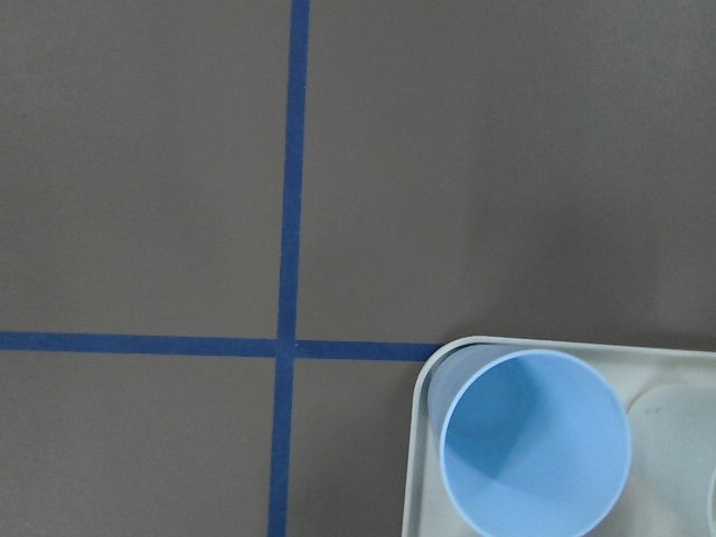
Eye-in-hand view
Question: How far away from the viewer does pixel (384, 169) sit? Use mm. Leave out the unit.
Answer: 282

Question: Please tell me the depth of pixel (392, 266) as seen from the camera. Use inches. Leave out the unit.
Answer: 11.1

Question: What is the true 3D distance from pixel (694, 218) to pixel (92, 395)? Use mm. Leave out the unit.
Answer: 343

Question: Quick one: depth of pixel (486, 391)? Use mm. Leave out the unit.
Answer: 282

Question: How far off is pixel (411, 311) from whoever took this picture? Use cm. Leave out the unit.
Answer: 28.3

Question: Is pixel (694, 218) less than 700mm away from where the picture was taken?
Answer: yes

